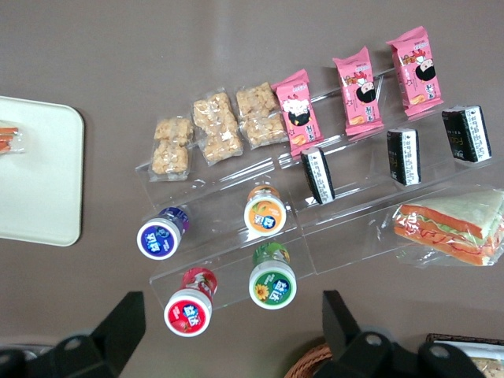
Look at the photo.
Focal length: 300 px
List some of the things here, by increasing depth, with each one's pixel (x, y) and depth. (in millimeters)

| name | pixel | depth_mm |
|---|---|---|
| wrapped sandwich | [468, 227] | 316 |
| blue-capped white bottle | [160, 237] | 402 |
| pink snack packet | [412, 53] | 451 |
| pink snack packet | [356, 75] | 457 |
| pink snack packet | [293, 94] | 464 |
| wrapped cereal bar | [260, 124] | 491 |
| wrapped cereal bar | [170, 161] | 499 |
| wrapped cereal bar | [213, 115] | 503 |
| white tray | [41, 187] | 566 |
| clear plastic tray | [366, 233] | 574 |
| clear plastic tray | [318, 239] | 578 |

